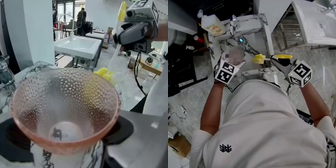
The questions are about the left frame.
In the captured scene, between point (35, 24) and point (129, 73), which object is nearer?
point (35, 24)

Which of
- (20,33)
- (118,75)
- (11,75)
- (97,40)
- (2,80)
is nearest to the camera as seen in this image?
(2,80)

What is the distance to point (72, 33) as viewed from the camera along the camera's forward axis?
85.8 cm

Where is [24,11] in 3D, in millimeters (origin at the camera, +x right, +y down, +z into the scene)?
(-230, -306, 152)

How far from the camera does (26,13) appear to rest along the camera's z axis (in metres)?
0.169

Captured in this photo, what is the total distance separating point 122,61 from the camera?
2.611 meters

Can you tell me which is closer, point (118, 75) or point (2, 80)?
point (2, 80)

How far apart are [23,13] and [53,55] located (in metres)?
0.353

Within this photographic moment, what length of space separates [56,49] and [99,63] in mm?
1768

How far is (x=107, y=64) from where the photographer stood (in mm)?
2225

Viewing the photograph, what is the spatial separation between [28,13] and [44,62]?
0.273 metres

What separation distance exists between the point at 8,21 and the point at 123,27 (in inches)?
23.36

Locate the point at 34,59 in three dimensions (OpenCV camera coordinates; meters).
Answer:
(-0.273, -0.136, 0.333)

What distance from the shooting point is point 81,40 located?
98.2 cm

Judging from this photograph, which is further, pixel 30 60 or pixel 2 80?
pixel 30 60

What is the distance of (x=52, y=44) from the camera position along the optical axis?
0.442 meters

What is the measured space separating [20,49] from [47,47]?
18.1 centimetres

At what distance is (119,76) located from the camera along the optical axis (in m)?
1.864

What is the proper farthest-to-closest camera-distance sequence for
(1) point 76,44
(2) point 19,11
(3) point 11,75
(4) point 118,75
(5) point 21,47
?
(4) point 118,75 → (1) point 76,44 → (5) point 21,47 → (2) point 19,11 → (3) point 11,75

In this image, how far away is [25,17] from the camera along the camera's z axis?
0.570 ft

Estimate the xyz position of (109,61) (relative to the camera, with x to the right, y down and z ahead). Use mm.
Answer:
(843, -698, 2396)

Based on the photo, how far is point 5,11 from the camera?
0.472ft

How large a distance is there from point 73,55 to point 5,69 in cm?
55.7
